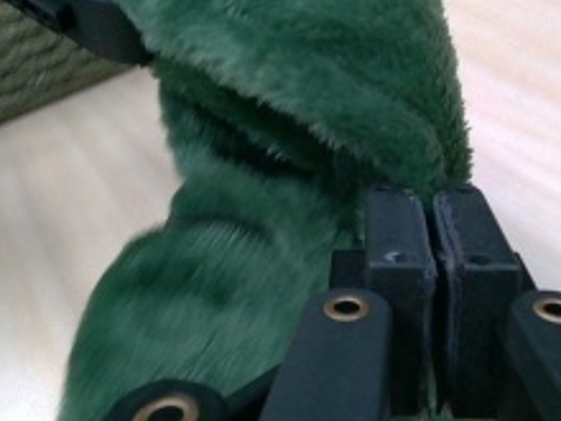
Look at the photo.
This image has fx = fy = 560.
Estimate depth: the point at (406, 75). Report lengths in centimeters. ~10.8 centimeters
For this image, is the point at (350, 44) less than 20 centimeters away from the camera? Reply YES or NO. YES
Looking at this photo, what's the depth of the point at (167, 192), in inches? ~11.7 inches
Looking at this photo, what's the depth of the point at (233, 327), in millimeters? ~132 millimeters
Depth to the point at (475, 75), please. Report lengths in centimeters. ~31.1 centimeters
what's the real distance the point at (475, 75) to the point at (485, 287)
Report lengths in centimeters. ~27.0 centimeters
